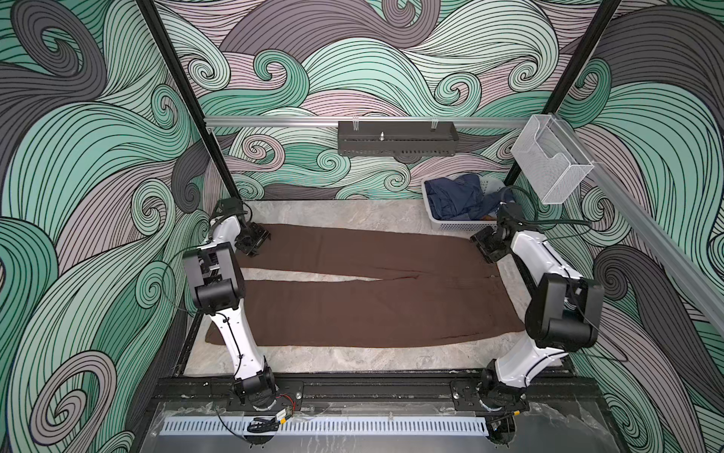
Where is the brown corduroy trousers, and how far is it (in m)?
(445, 298), 0.928 m
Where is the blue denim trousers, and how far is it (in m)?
(460, 197), 1.148 m
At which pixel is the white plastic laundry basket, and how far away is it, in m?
(487, 184), 1.209 m
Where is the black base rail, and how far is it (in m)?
(495, 388), 0.650 m
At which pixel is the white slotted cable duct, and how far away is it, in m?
(217, 424), 0.705 m
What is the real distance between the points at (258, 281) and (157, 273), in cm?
30.5
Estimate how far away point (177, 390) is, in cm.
75.9
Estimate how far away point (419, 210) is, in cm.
122.0
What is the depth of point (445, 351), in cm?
82.9
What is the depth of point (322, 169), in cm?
118.1
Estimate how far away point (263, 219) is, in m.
1.18
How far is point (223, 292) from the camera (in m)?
0.56
